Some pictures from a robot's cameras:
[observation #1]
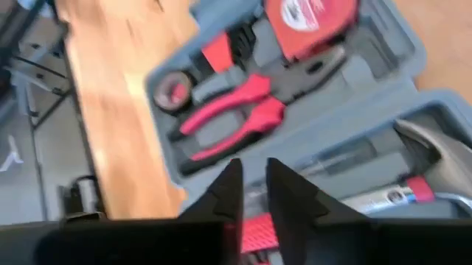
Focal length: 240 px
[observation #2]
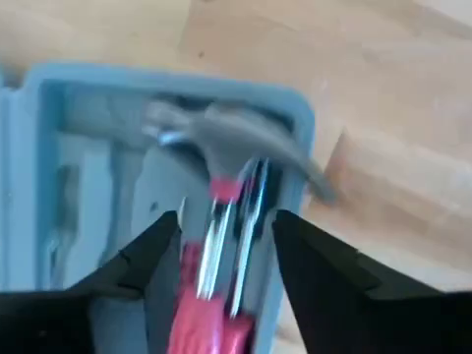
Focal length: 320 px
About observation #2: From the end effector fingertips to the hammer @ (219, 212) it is 1.2 inches.
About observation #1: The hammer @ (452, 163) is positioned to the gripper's right.
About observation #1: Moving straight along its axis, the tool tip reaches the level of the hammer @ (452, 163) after 0.6 inches.
